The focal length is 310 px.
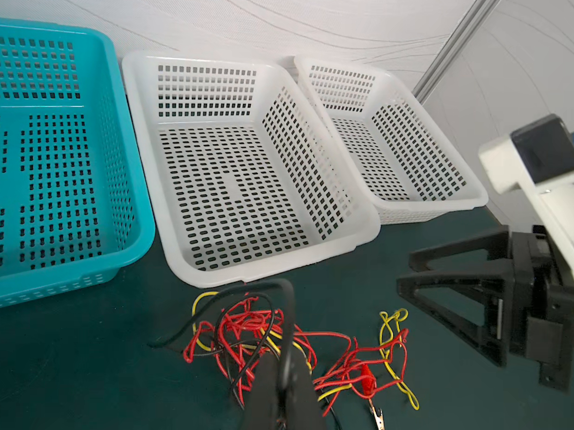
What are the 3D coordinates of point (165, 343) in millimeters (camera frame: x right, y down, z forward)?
(-130, 127, 334)

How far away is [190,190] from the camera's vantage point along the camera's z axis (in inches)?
17.62

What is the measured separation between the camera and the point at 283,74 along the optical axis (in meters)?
0.529

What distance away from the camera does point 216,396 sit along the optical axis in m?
0.327

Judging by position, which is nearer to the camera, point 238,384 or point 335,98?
point 238,384

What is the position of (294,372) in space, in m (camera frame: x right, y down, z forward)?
(0.002, 0.039, 0.086)

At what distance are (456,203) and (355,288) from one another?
193mm

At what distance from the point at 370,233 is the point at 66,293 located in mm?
345

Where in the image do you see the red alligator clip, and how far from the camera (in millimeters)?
[366, 381], 383 millimeters

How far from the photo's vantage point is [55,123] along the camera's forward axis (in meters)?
0.434

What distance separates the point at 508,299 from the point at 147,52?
1.608 ft

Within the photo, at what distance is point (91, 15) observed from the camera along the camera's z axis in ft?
1.389

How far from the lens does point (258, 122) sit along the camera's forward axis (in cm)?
57.9

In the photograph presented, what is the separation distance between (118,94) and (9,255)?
0.204m

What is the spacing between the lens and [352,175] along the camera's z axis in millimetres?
427

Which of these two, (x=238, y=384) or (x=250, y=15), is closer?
(x=238, y=384)

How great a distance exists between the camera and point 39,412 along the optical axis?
273mm

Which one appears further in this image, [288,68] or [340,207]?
[288,68]
